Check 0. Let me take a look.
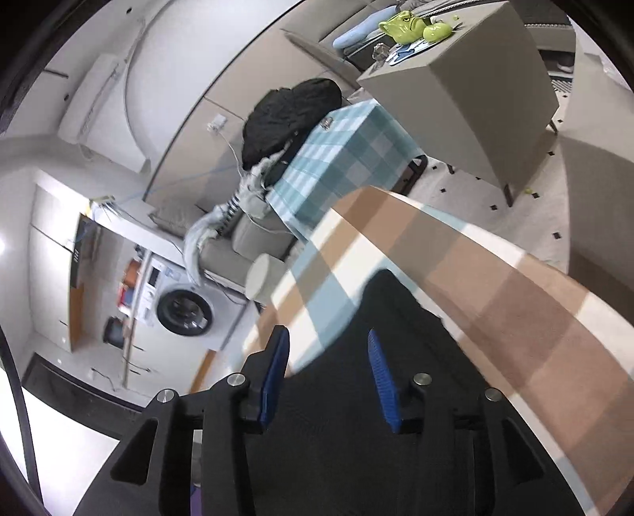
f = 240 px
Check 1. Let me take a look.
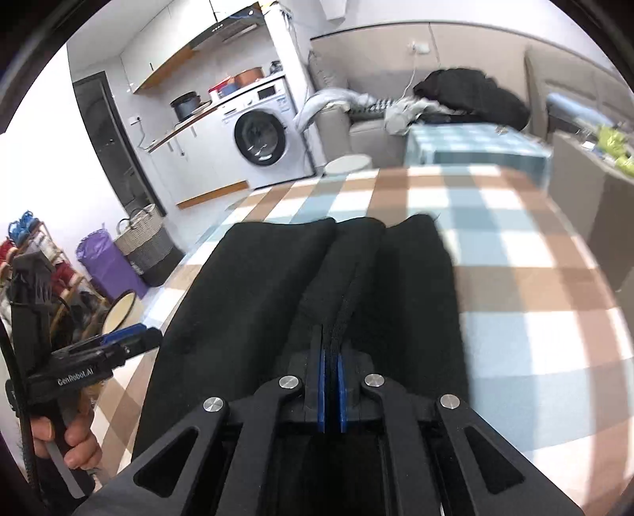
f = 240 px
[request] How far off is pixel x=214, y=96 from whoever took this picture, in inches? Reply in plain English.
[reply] Estimated at 64.4 inches.
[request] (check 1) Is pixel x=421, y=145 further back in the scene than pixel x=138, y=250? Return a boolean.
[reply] False
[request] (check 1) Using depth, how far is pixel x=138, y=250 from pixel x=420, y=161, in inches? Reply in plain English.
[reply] ~64.2 inches
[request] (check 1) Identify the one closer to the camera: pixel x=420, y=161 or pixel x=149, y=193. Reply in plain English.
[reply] I'd say pixel x=420, y=161.
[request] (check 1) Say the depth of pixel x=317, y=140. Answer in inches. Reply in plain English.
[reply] The camera is 62.8 inches from pixel x=317, y=140.
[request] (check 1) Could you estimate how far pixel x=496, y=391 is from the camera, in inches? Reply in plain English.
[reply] That's 5.5 inches.
